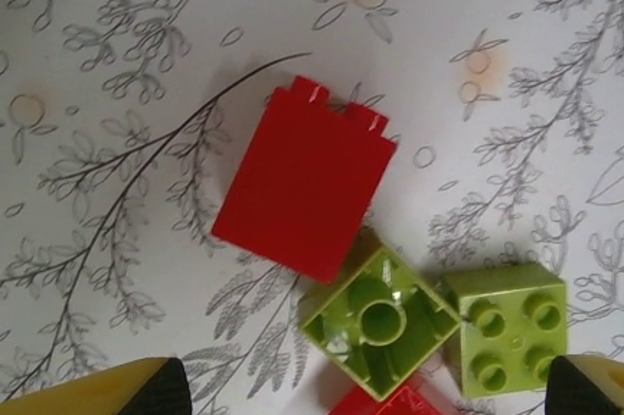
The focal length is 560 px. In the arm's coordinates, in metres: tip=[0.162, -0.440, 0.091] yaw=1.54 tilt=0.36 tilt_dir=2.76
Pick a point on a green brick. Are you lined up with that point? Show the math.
Green brick: pixel (378, 322)
Where the gripper would land: (339, 284)
Gap right in the picture ≈ 0.010 m
Gap up in the picture ≈ -0.013 m
Picture right, in the arm's axes = (cos(yaw), sin(yaw)) = (cos(1.54), sin(1.54)) = (0.031, 1.000)
Picture up, in the arm's axes = (-sin(yaw), cos(yaw)) = (-1.000, 0.031)
Move = gap right × picture right + gap up × picture up = 0.010 × (0.031, 1.000) + (-0.013) × (-1.000, 0.031) = (0.013, 0.010) m
Target = tip + move = (0.162, -0.440) + (0.013, 0.010) = (0.175, -0.430) m
Distance to move = √(0.013² + 0.010²) = 0.016 m
Lined up (within 0.02 m)? 0.016 < 0.02, so yes
